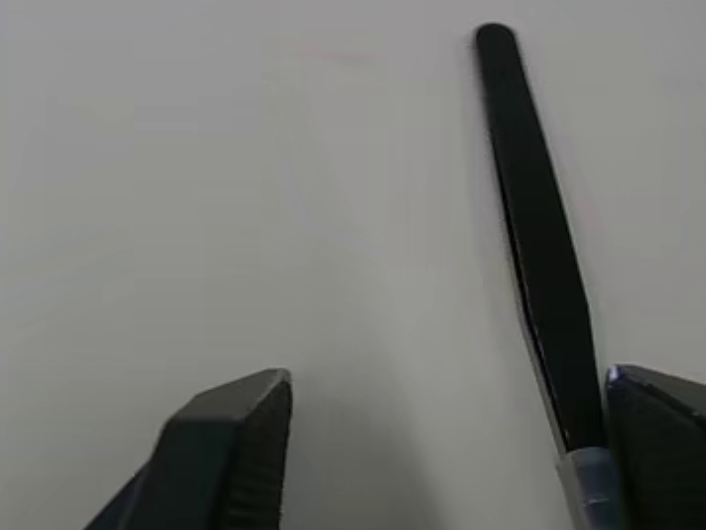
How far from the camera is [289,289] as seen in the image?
0.379 feet

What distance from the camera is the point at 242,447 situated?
0.07 metres

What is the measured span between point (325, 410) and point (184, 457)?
3.8cm

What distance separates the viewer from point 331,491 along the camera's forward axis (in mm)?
98

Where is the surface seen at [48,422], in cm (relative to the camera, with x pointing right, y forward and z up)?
(-4.0, 10.3, -2.1)

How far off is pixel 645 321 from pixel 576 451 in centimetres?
2.3

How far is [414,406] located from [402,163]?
0.04 meters

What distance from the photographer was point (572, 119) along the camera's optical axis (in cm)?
13.6

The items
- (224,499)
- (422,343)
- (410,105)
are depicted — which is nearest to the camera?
(224,499)

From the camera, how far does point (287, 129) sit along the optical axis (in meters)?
0.14

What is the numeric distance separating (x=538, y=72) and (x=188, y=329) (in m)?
0.08

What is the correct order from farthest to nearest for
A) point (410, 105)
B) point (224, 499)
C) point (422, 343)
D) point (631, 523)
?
point (410, 105) → point (422, 343) → point (631, 523) → point (224, 499)

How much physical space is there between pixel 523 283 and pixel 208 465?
0.06 m

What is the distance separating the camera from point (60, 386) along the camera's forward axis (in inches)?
4.19

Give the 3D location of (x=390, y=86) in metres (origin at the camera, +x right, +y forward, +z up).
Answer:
(0.007, 0.144, 0.032)

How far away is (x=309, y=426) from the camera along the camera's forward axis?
10.3 centimetres

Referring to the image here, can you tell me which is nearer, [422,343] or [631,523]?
[631,523]

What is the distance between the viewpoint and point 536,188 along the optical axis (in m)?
0.12

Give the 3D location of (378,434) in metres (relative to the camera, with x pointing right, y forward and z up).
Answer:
(0.003, 0.102, -0.023)

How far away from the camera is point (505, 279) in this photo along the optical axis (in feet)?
0.38

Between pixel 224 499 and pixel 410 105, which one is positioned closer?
pixel 224 499

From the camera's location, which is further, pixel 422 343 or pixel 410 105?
pixel 410 105

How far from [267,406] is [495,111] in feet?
0.26
